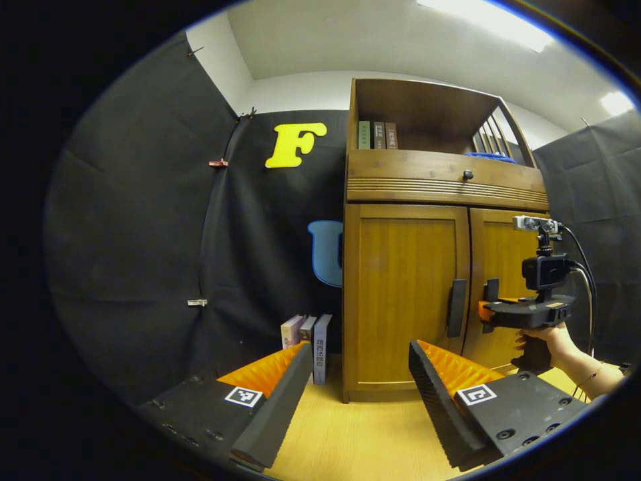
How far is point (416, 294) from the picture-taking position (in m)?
0.41

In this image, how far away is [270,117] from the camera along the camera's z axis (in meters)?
1.03

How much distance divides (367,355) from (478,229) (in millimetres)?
424

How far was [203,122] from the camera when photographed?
0.73 m

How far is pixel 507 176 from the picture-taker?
36.8 centimetres

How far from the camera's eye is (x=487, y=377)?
6.2 centimetres

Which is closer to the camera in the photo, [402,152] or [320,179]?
[402,152]

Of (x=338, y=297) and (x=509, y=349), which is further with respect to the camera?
(x=338, y=297)

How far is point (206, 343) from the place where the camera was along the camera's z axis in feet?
2.54

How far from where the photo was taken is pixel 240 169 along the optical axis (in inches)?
37.66

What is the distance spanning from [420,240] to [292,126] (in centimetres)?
97.6

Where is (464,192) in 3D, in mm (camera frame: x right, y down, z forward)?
(326, -131, 400)

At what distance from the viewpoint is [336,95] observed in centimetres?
105.1

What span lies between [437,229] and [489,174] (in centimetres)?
23.1

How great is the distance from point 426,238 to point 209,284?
87.8 centimetres

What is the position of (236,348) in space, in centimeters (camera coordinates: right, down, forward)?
(-42.4, 56.8, 84.6)

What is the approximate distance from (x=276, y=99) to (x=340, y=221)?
1.04m

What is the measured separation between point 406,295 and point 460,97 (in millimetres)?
838

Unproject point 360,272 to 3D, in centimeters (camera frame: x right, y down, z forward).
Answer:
(8.3, 7.7, 44.1)

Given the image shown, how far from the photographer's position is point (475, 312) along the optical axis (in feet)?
1.22

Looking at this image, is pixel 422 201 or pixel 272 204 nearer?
pixel 422 201
